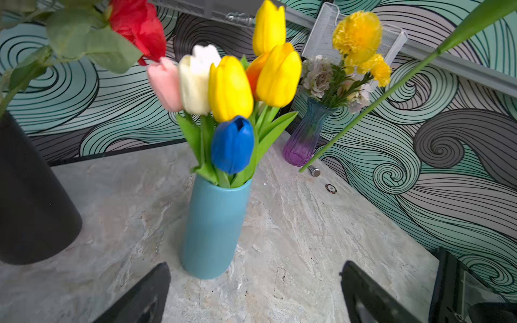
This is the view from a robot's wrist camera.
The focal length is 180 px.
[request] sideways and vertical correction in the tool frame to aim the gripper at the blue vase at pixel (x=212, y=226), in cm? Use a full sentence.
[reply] To center the blue vase at pixel (x=212, y=226) on the tool axis, the gripper moves 5.8 cm left and 9.5 cm down.
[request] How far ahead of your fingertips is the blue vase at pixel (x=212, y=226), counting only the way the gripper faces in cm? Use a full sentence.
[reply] The blue vase at pixel (x=212, y=226) lies ahead of the gripper tips, along the gripper axis, by 12.4 cm.
